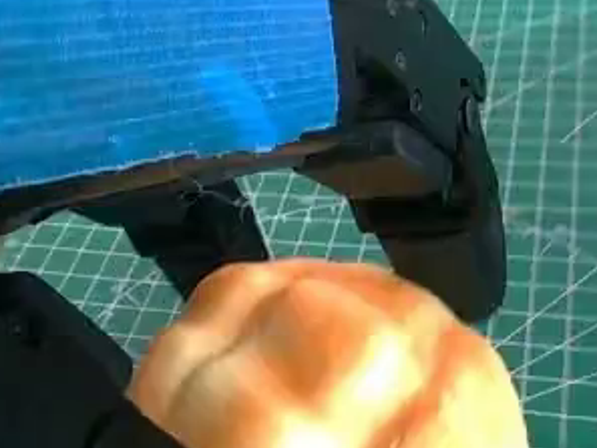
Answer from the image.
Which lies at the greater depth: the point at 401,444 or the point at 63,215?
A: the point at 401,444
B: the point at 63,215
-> B
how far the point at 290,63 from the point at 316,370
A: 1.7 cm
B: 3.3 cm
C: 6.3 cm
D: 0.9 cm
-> C
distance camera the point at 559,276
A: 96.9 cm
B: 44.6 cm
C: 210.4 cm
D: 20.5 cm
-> D
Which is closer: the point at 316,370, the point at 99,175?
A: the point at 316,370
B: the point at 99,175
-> B
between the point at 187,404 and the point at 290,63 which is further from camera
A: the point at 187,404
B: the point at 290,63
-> A
